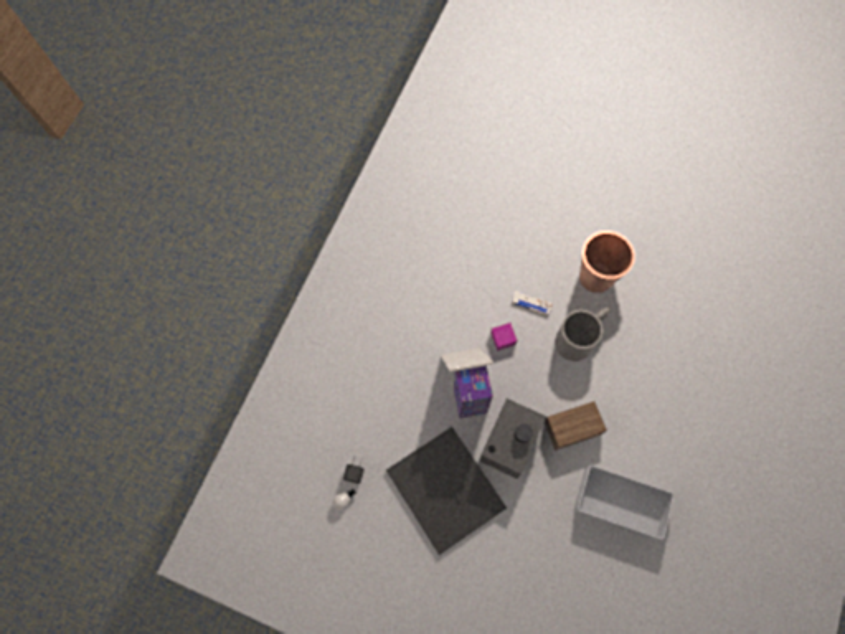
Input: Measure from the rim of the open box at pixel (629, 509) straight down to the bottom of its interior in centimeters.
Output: 3.8 centimeters
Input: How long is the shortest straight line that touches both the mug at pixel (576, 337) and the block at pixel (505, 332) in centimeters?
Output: 6.7 centimeters
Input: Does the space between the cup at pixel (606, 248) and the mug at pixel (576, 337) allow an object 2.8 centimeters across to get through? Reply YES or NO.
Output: YES
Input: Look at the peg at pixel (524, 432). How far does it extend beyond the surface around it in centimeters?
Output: 2.1 centimeters
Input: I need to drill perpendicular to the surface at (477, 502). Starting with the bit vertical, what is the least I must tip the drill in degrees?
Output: 0 degrees
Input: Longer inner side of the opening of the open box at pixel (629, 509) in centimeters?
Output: 13.2 centimeters
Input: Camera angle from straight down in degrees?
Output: 20 degrees
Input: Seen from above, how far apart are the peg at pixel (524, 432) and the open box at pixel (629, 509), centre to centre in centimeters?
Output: 18.8 centimeters
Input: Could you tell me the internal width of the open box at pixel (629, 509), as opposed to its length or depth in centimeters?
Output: 7.1 centimeters
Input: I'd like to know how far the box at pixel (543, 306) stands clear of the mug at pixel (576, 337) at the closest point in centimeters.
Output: 3.1 centimeters
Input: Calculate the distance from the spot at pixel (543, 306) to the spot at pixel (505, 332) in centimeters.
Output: 9.1 centimeters
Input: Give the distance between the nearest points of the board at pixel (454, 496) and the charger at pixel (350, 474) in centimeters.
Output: 3.4 centimeters
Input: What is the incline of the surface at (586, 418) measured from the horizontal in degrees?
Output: 0 degrees
